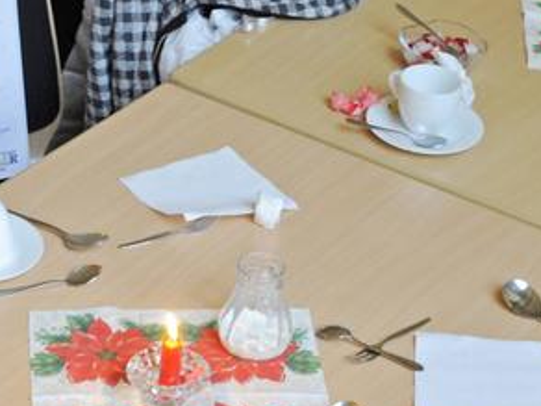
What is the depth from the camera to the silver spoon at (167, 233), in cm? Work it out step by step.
Opposite edges: (116, 248), (218, 218)
Real size across the view ≈ 13.6 cm
Apparent size = √((218 − 116)² + (248 − 218)²) = 106 px
Focal length ≈ 1520 px
Depth = focal length × real size ÷ apparent size = 1520 × 13.6 ÷ 106 = 195.0 cm
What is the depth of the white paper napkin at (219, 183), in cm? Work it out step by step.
Opposite edges: (121, 179), (295, 208)
Real size across the view ≈ 23.6 cm
Apparent size = √((295 − 121)² + (208 − 179)²) = 176 px
Depth = focal length × real size ÷ apparent size = 1520 × 23.6 ÷ 176 = 203.8 cm
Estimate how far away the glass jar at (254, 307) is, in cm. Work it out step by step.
Opposite edges: (254, 252), (254, 361)
Real size across the view ≈ 12.6 cm
Apparent size = 361 − 252 = 109 px
Depth = focal length × real size ÷ apparent size = 1520 × 12.6 ÷ 109 = 175.7 cm
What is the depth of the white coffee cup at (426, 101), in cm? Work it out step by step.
Opposite edges: (392, 93), (473, 93)
Real size across the view ≈ 11.6 cm
Apparent size = 473 − 392 = 81 px
Depth = focal length × real size ÷ apparent size = 1520 × 11.6 ÷ 81 = 217.7 cm
